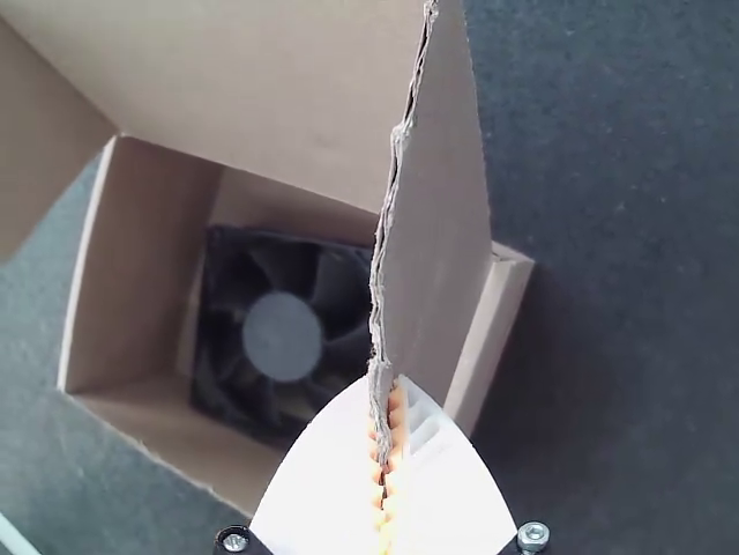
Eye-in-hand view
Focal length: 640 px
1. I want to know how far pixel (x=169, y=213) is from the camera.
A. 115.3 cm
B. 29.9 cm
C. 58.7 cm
B
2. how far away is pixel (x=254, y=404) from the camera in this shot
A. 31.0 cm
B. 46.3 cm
A
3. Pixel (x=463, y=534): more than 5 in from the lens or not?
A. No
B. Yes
A
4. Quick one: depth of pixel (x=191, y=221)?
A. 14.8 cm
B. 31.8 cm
B
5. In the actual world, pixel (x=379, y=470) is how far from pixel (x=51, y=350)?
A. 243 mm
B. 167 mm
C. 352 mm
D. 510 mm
C
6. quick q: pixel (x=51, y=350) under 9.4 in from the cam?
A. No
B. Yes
A
